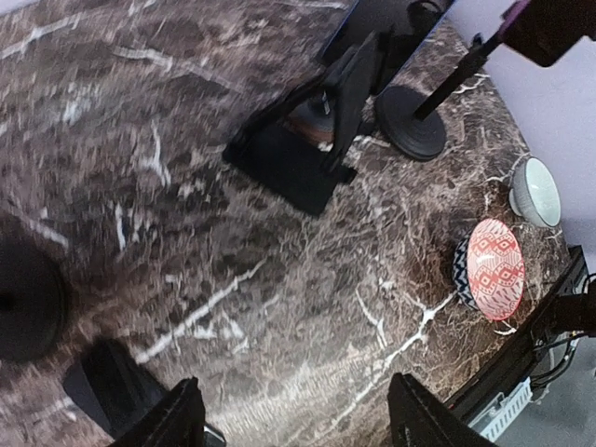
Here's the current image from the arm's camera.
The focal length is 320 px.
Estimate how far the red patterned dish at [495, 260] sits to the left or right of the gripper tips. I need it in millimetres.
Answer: right by 262 millimeters
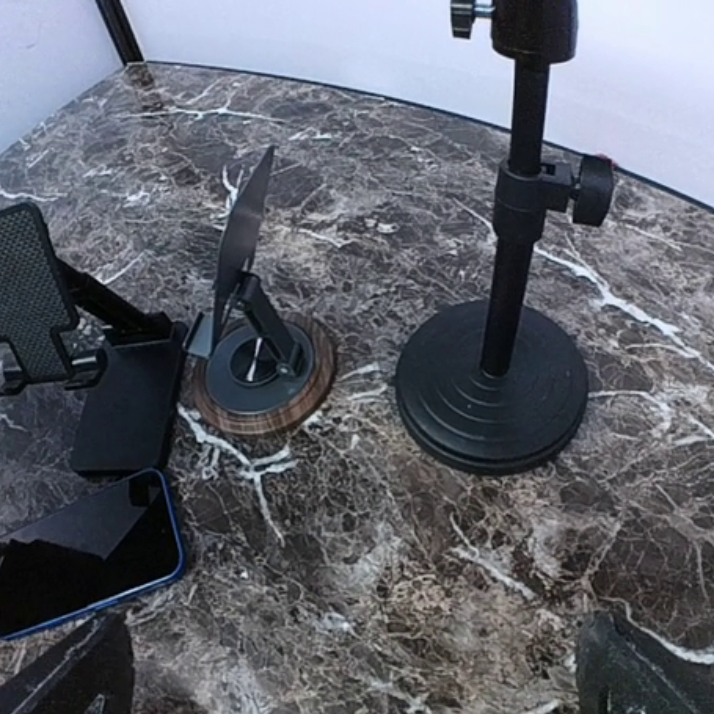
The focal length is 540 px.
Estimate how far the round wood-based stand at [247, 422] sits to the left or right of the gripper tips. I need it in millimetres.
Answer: left by 63 millimeters
